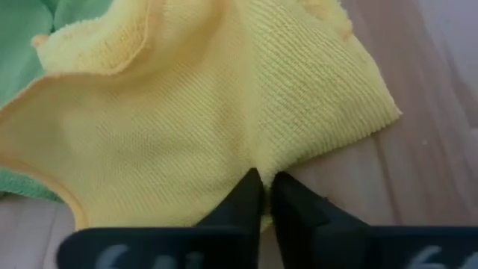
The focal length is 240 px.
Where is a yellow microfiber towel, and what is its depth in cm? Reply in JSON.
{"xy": [196, 90], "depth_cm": 11.4}
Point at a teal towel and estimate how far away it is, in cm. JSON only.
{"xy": [30, 17], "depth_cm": 18.0}
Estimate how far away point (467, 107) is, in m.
0.082
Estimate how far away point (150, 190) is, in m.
0.113
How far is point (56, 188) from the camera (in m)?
0.119
